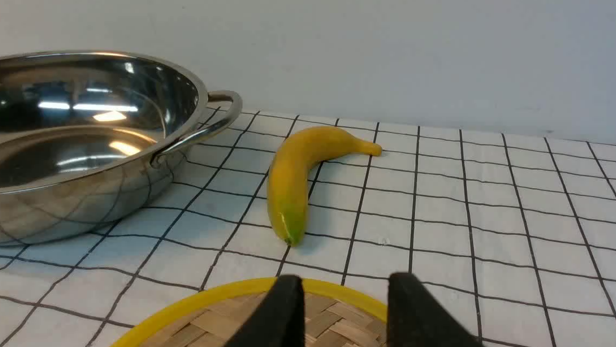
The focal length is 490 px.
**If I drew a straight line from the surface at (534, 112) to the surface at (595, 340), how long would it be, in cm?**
27.0

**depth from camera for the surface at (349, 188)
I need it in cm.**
42.1

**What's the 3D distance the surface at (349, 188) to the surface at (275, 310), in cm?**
32.9

